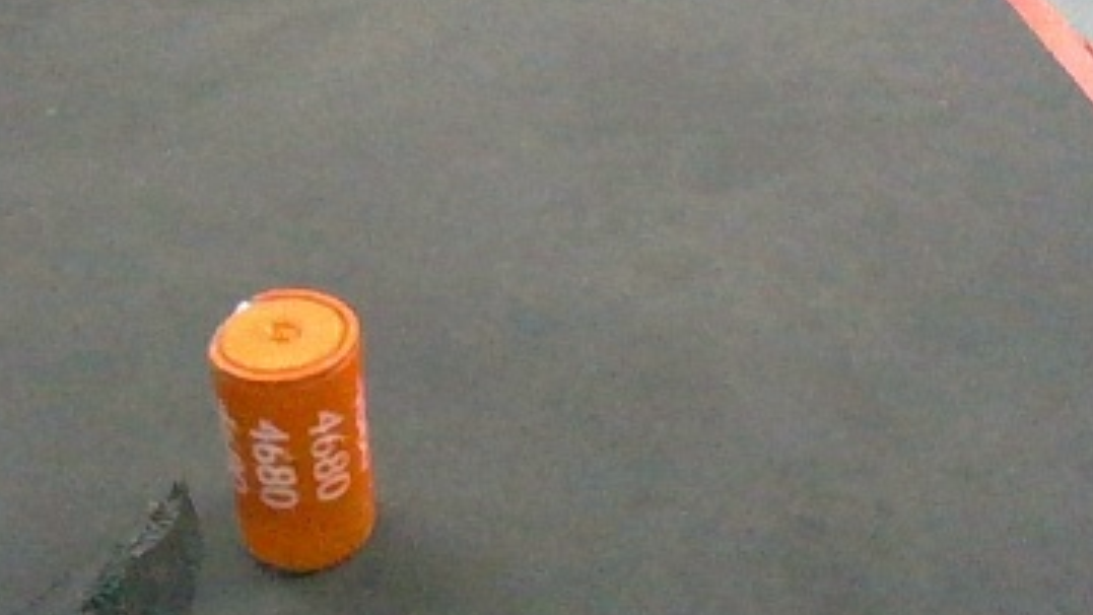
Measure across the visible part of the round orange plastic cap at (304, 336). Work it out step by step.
True size ≈ 4.1 cm
Endpoints: (217, 336), (354, 336)
Size in the image = 354 − 217 = 137 px
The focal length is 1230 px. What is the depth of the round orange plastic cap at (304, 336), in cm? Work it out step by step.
Depth = focal length × true size / size in the image = 1230 × 4.1 / 137 = 36.8 cm
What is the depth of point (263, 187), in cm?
62.9
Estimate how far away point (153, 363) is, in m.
0.49
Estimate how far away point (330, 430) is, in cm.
36.7
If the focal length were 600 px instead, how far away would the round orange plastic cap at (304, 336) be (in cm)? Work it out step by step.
Depth = focal length × true size / size in the image = 600 × 4.1 / 137 = 18.0 cm
